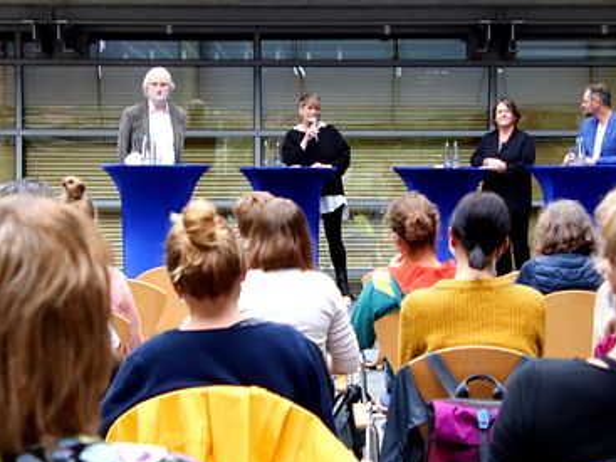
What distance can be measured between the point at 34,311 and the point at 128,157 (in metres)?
6.63

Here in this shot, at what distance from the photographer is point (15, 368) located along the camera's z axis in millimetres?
1298

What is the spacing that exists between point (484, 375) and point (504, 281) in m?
0.61

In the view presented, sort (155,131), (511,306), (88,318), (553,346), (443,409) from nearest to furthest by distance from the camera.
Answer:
(88,318), (443,409), (511,306), (553,346), (155,131)

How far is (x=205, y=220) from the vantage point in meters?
2.82

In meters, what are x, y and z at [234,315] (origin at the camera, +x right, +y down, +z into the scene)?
(-0.18, 0.21, 2.79)

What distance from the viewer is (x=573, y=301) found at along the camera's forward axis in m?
4.30

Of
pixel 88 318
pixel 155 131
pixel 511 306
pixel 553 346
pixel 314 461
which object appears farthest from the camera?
pixel 155 131

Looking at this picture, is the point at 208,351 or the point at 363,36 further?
the point at 363,36

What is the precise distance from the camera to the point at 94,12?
1150 centimetres

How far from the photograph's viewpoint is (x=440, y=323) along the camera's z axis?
364 centimetres

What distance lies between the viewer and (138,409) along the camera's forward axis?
236 cm

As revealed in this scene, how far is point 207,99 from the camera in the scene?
12103 millimetres

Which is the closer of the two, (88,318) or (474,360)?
(88,318)

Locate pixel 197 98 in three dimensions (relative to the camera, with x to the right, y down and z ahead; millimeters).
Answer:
(-1204, -1447, 12102)

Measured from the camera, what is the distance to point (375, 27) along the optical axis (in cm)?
1192

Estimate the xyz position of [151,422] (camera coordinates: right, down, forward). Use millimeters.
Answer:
(-324, 398, 2349)

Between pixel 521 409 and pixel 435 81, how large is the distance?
10499mm

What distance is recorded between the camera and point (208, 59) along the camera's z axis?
12.0m

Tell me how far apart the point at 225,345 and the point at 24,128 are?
391 inches

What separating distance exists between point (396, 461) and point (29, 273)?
2028mm

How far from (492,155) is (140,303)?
4.87 metres

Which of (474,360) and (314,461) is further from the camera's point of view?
(474,360)
